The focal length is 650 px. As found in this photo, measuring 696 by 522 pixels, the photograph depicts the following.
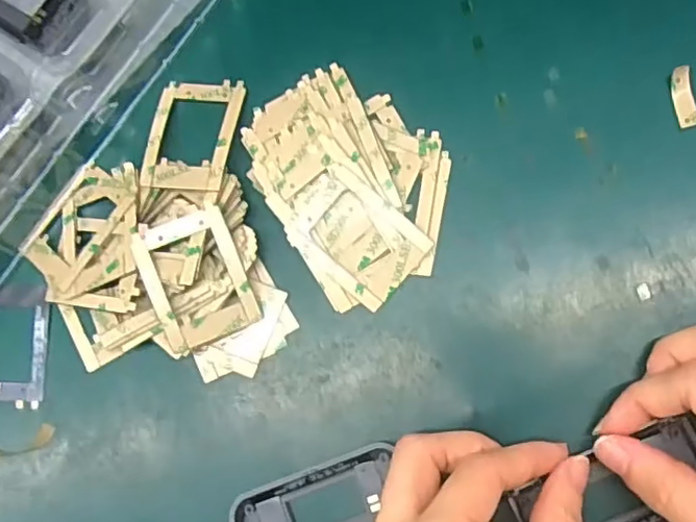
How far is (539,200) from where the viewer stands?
10.82 inches

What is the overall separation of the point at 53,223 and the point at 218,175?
8.2 cm

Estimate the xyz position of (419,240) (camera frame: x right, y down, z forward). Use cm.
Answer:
(3.1, -0.9, 27.6)

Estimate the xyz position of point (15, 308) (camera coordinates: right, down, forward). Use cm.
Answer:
(-15.1, 2.2, 30.2)

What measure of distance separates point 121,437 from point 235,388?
5.6cm

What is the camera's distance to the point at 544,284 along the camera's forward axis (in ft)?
0.882

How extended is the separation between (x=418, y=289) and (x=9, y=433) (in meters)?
0.194

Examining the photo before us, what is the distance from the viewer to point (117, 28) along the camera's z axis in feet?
0.970

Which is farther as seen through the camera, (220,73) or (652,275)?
(220,73)

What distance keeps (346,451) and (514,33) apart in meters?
0.196

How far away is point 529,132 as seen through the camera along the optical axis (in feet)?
0.919

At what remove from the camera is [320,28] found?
0.305 metres

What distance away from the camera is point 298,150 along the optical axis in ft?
0.939

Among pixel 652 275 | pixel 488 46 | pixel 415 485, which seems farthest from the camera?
pixel 488 46

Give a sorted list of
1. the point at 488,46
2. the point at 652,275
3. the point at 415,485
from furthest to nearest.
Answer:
the point at 488,46, the point at 652,275, the point at 415,485

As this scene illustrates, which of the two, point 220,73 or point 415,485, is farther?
point 220,73

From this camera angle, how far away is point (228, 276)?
10.98 inches

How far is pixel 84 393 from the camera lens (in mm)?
292

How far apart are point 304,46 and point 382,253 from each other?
104mm

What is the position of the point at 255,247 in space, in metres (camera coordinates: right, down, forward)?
(-0.039, -0.006, 0.282)

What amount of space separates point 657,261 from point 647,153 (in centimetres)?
4.6

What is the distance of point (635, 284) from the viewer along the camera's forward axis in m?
0.263

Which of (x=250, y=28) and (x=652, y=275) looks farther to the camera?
(x=250, y=28)
